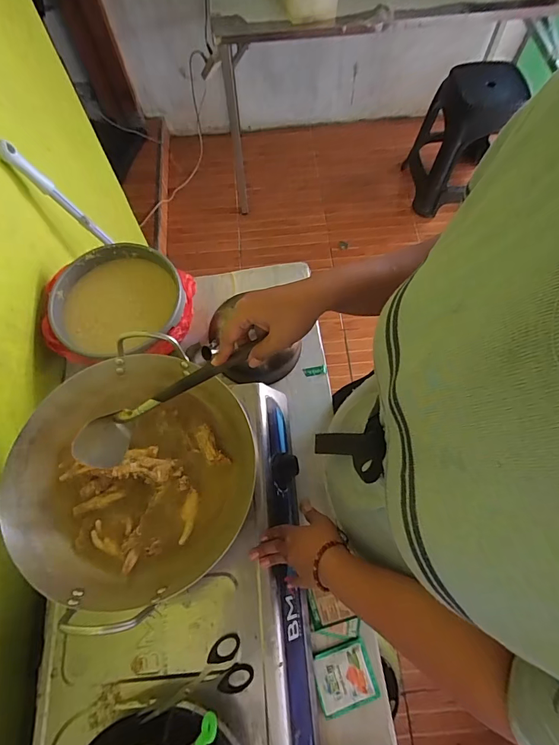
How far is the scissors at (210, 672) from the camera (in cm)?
53.5
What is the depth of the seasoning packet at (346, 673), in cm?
60.7
